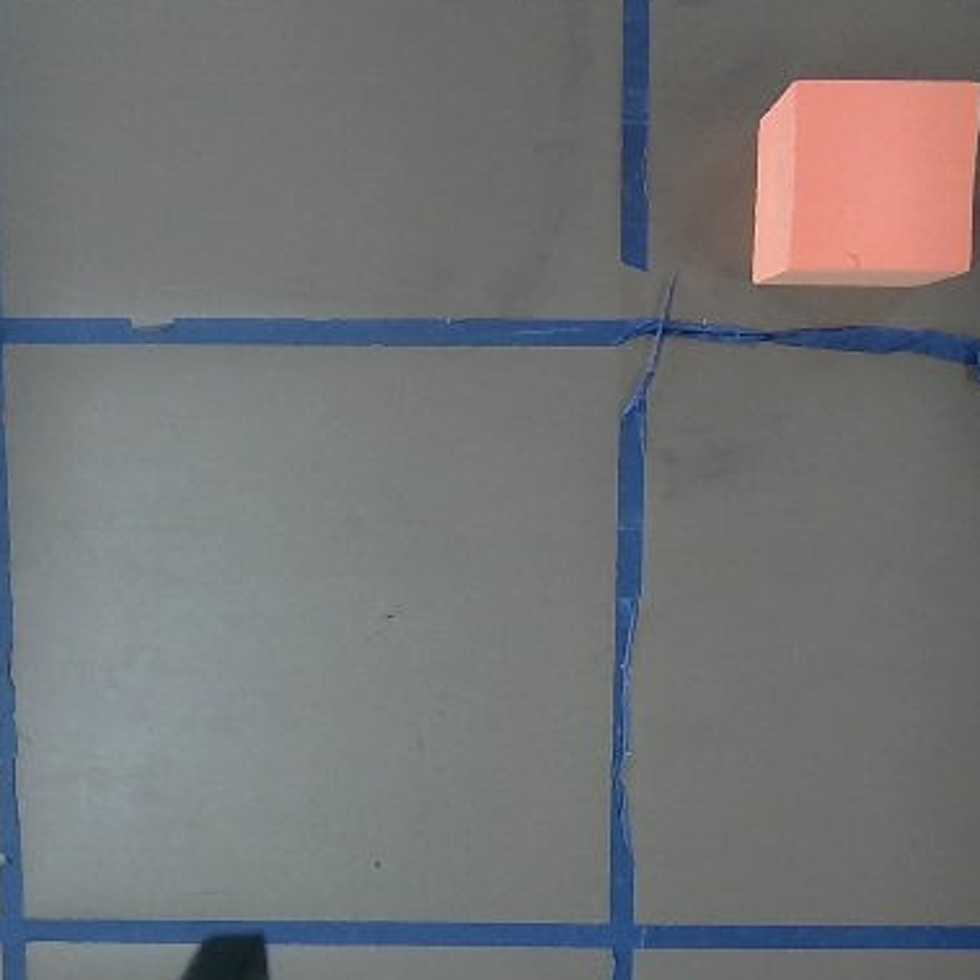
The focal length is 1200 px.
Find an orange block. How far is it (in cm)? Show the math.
Location: (862, 159)
Opposite edges: (758, 180), (972, 185)
Size in pixels = √((972 − 758)² + (185 − 180)²) = 214 px
True size ≈ 7.4 cm
Distance from the camera = focal length × true size / size in pixels = 1200 × 7.4 / 214 = 41.5 cm
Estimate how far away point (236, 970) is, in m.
0.134
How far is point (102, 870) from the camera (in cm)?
48.2
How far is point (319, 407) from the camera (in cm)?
45.9
